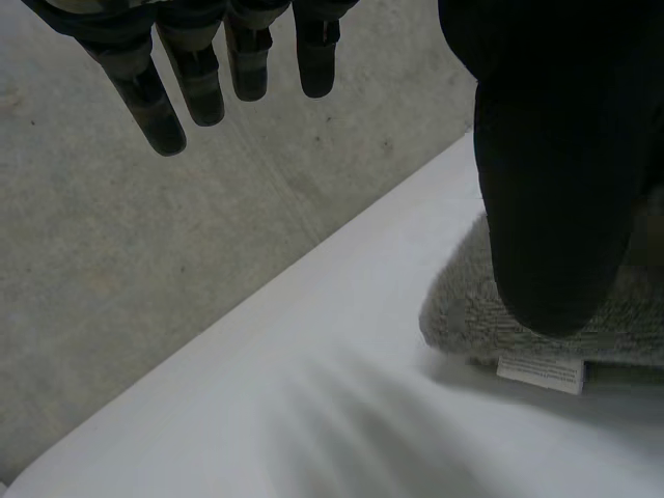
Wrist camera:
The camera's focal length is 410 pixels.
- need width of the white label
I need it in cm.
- Just about 1.4 cm.
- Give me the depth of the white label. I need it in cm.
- About 22.0 cm from the camera.
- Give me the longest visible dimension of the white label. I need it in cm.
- It comes to about 4.5 cm.
